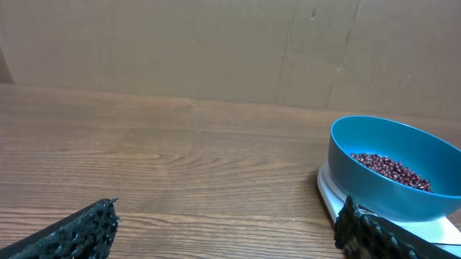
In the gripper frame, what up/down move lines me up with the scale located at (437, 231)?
16.1 centimetres down.
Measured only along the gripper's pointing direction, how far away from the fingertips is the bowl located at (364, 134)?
25.9 centimetres.
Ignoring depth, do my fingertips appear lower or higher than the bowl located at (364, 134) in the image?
Lower.
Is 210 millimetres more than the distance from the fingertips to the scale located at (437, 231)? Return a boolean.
False
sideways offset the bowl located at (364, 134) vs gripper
21.1 centimetres to the right.
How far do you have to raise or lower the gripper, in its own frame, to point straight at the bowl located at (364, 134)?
9.6 centimetres down.
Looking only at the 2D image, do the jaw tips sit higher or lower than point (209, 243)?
Higher.
